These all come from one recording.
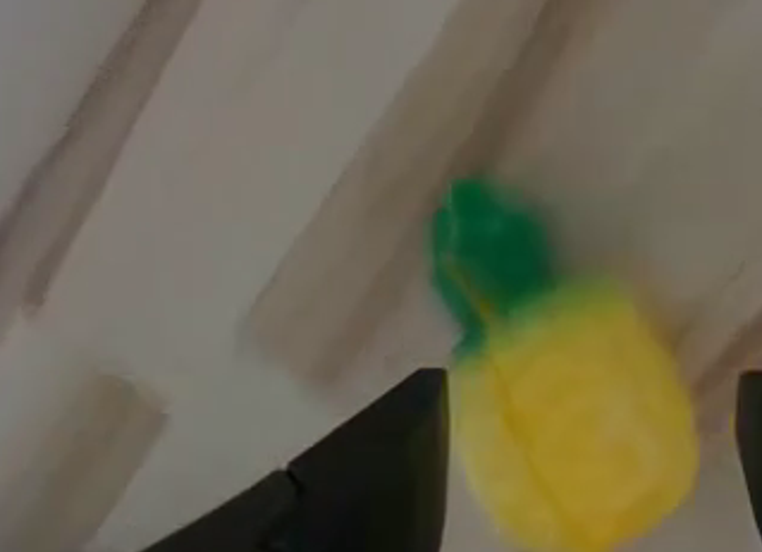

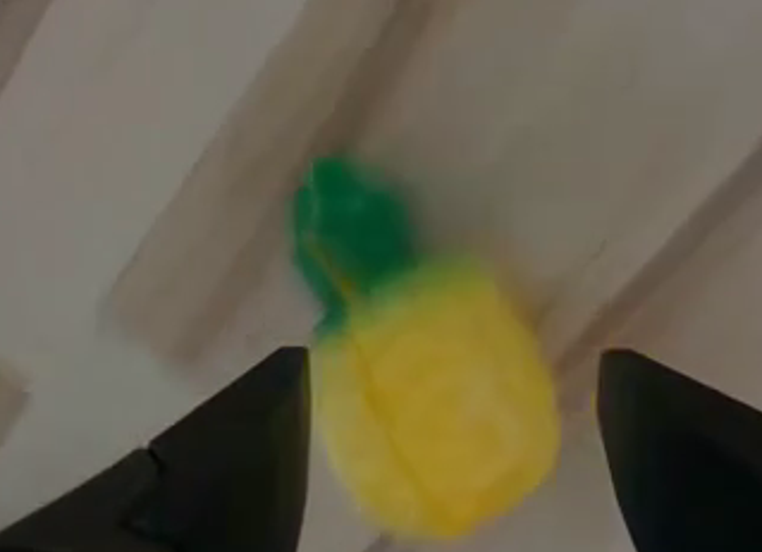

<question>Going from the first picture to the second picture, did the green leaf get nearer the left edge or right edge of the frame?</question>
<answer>left edge</answer>
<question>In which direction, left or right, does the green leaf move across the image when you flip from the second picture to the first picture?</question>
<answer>right</answer>
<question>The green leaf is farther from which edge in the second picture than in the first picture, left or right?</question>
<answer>right</answer>
